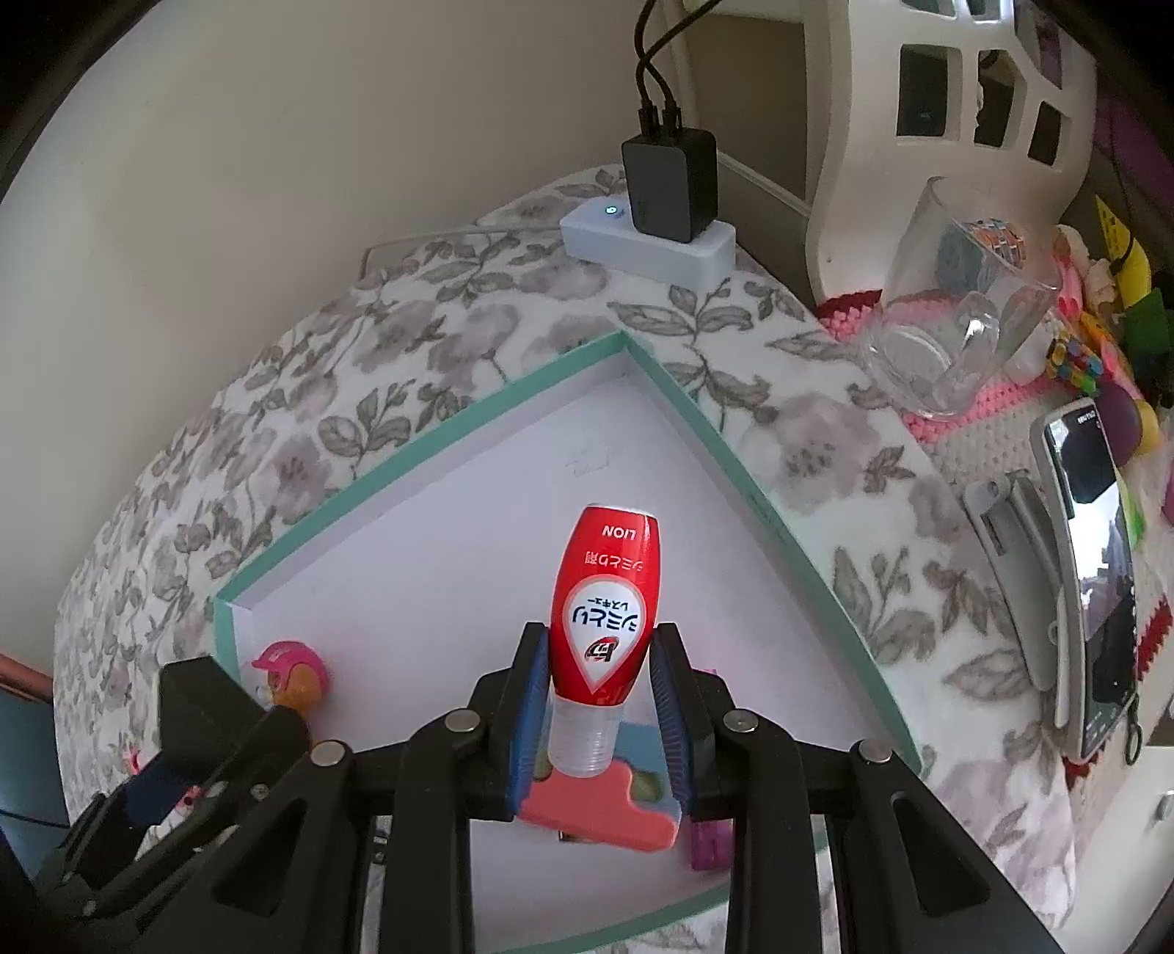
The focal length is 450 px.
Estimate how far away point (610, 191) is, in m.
0.32
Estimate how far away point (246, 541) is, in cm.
25.4
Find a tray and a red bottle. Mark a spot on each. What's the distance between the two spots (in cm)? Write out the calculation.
Tray: pixel (413, 581), depth ≈ 20.8 cm
Red bottle: pixel (609, 574), depth ≈ 11.1 cm
Difference in the image plane ≈ 9.4 cm
Depth difference = 20.8 − 11.1 = 9.7 cm
Distance = √(difference in the image plane² + depth difference²) = √(9.4² + 9.7²) = 13.5 cm
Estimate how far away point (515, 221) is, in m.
0.33
